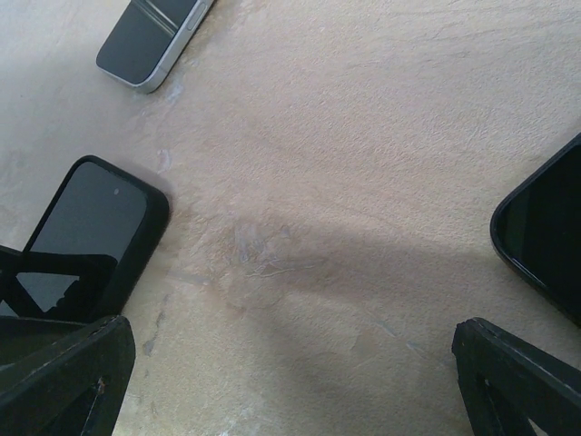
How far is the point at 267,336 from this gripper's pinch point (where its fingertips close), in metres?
0.031

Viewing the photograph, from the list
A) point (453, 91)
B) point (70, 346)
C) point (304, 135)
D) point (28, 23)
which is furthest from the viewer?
point (28, 23)

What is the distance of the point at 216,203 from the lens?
0.153m

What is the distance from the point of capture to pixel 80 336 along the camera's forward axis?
3.14 inches

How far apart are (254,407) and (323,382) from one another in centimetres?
2.6

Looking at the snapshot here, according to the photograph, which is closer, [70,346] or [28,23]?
[70,346]

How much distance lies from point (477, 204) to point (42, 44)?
35.5 cm

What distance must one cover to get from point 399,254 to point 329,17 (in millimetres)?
112

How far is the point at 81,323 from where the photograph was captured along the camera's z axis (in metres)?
0.139

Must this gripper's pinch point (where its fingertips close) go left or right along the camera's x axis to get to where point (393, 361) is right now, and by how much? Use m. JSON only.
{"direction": "right", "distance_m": 0.029}

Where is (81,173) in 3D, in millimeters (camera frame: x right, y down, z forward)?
(-111, -23, 188)

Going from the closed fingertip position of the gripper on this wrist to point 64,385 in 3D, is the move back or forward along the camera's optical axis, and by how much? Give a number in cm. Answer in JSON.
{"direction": "back", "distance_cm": 2.7}

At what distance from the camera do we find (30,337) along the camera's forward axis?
0.379ft

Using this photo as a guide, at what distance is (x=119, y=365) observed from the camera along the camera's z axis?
89mm

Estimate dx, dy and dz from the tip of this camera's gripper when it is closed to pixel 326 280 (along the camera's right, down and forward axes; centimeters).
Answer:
(1.1, -1.2, 2.5)

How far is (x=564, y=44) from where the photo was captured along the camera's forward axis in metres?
0.110

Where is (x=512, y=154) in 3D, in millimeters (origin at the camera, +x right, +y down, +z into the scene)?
(67, -18, 106)

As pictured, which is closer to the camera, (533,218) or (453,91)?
(533,218)

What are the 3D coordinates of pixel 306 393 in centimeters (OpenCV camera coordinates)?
(0.5, 5.6, 11.2)

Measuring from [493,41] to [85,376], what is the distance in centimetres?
15.4

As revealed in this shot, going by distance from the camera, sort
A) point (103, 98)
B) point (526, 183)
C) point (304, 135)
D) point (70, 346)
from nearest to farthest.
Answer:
point (70, 346) < point (526, 183) < point (304, 135) < point (103, 98)

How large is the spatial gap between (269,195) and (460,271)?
74mm

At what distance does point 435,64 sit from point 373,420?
0.119 m

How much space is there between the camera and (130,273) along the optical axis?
15.5 centimetres

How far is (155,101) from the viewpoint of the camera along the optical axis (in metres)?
0.197

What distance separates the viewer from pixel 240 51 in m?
0.178

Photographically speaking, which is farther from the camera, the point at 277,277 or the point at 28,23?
the point at 28,23
